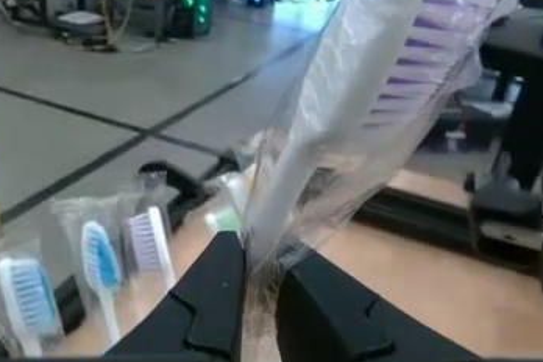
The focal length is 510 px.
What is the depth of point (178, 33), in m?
4.773
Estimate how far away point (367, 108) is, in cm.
8.2
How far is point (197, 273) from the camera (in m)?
0.084
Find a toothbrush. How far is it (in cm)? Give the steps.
Location: (28, 298)
Edges: (16, 257), (40, 340)
Span in the image = √((40 − 16)² + (340 − 257)²) = 86 px
Physical span ≈ 3.2 cm
Distance = focal length × physical span ÷ span in the image = 510 × 3.2 ÷ 86 = 19.0 cm
